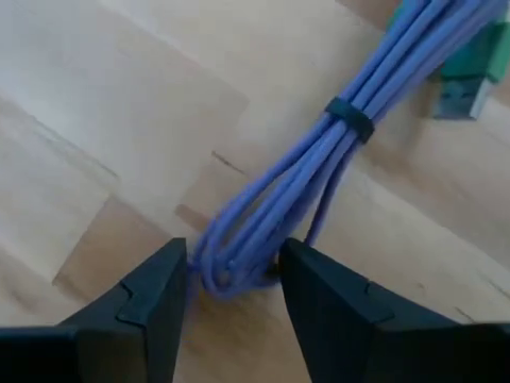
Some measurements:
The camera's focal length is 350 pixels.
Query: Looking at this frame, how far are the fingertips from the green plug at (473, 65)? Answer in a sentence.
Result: It's 9.0 cm.
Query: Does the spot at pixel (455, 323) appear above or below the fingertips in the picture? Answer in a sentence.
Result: In the picture, the spot at pixel (455, 323) is below the fingertips.
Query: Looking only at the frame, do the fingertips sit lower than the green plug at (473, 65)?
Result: Yes.
